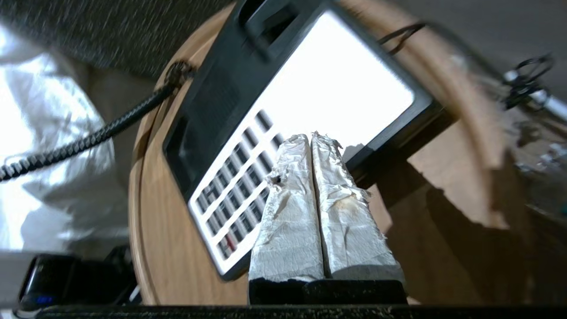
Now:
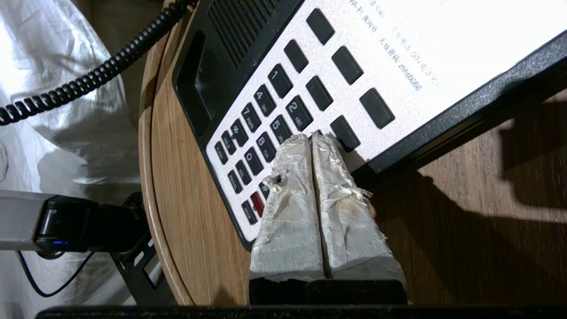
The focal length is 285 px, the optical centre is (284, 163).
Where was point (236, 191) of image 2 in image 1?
[214, 233]
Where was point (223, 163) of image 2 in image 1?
[202, 213]
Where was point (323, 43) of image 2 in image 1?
[267, 129]
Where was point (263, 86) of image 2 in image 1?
[231, 155]
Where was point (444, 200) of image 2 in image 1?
hidden
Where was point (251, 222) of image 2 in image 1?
[226, 257]
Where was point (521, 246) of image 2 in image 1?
[405, 256]
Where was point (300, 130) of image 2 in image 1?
[256, 186]
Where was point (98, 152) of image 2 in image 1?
[85, 208]
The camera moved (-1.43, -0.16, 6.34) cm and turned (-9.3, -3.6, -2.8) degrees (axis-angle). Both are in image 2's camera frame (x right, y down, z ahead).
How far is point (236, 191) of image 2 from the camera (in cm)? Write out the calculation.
In image 1: (214, 233)
Lens distortion: small
Without the rotation = (214, 233) rotated by (9.3, 3.6, 2.8) degrees = (232, 182)
Disparity in y = 182 - 191 = -9 px, too small to triangulate
Depth by eye ≈ 18.6 cm
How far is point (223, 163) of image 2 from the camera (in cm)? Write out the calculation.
In image 1: (202, 213)
Lens distortion: small
Without the rotation = (202, 213) rotated by (9.3, 3.6, 2.8) degrees = (221, 162)
Disparity in x = 221 - 223 = -2 px, too small to triangulate
Depth by eye ≈ 19.3 cm
